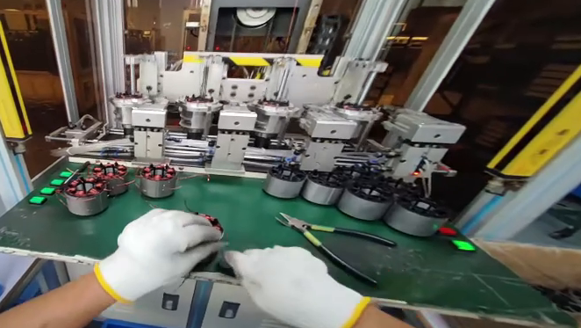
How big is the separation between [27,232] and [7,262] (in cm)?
28.5

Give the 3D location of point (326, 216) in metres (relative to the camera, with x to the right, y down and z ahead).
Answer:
(0.054, 0.123, 0.574)

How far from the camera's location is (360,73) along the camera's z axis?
720mm

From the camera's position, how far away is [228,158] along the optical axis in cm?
52.9

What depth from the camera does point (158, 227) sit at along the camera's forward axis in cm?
26.0

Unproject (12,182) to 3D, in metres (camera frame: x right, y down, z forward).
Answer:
(-0.534, 0.057, 0.391)

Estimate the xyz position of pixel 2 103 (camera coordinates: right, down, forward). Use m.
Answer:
(-0.447, -0.133, 0.303)

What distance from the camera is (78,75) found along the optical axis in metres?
2.45

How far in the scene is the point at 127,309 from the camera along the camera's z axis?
29.75 inches

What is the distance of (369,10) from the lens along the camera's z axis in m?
1.06

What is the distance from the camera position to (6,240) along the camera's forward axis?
264 millimetres

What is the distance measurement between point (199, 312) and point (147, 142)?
715mm

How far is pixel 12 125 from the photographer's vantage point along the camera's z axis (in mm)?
329

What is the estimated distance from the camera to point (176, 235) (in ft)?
0.84

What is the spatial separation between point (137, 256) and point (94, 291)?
0.06 meters
